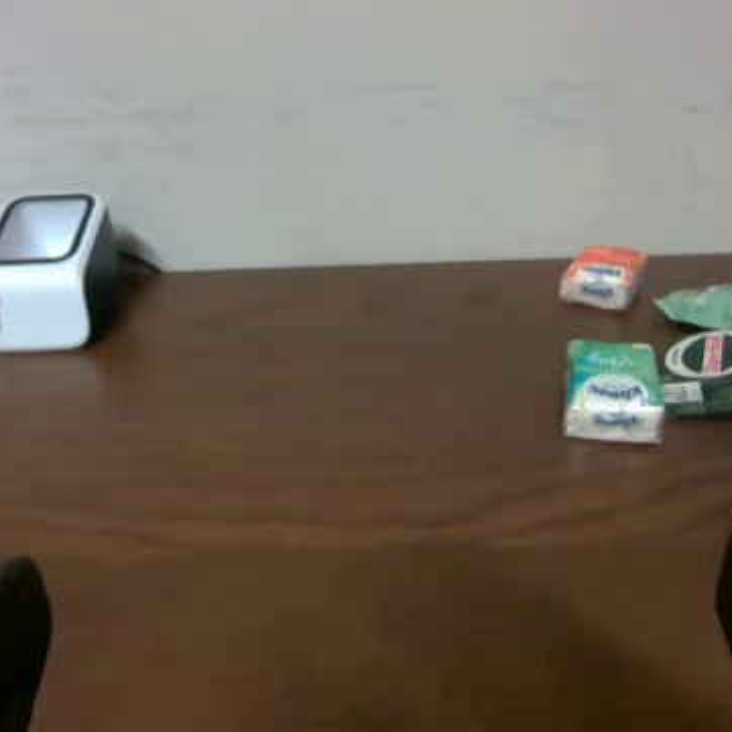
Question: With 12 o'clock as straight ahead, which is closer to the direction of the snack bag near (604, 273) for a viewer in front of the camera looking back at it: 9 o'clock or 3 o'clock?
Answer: 9 o'clock.

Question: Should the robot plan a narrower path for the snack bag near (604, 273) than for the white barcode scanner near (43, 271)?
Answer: Yes.

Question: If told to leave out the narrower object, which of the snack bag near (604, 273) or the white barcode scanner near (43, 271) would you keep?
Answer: The white barcode scanner.

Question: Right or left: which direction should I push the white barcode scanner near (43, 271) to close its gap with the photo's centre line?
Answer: Right.

